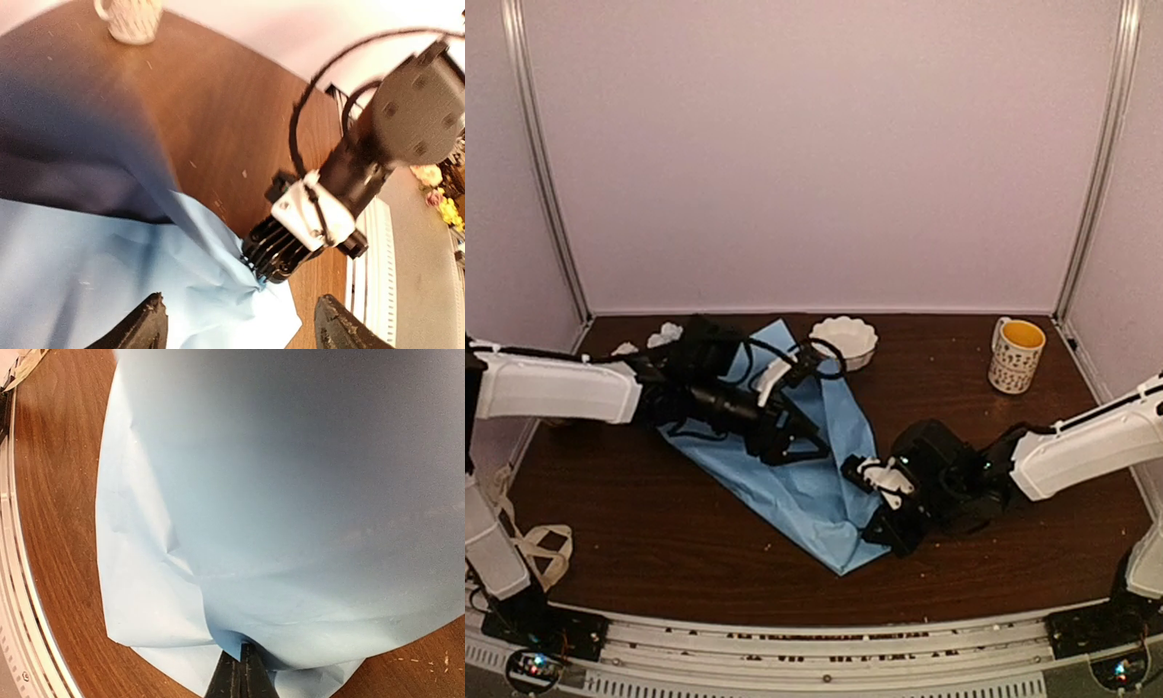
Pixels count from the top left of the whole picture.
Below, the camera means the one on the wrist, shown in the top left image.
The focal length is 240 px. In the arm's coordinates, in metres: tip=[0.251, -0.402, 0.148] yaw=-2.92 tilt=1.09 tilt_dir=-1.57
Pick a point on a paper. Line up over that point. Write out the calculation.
Paper: at (109, 277)
Going straight down, the gripper lands at: (182, 319)
Offset right in the image ≈ -0.072 m
Offset up in the image ≈ 0.029 m
Image right, in the arm's axes = (cos(yaw), sin(yaw)) = (cos(-2.92), sin(-2.92)) = (-0.976, -0.220)
Image up, in the arm's axes = (-sin(yaw), cos(yaw)) = (0.220, -0.976)
Move = offset right × image right + offset up × image up = -0.072 × (-0.976, -0.220) + 0.029 × (0.220, -0.976) = (0.077, -0.012) m
New position = tip + move = (0.251, -0.402) + (0.077, -0.012) = (0.328, -0.414) m
Distance to move = √(0.077² + (-0.012)²) = 0.078 m
Already lined up (within 0.02 m)? 0.078 ≥ 0.02, so no
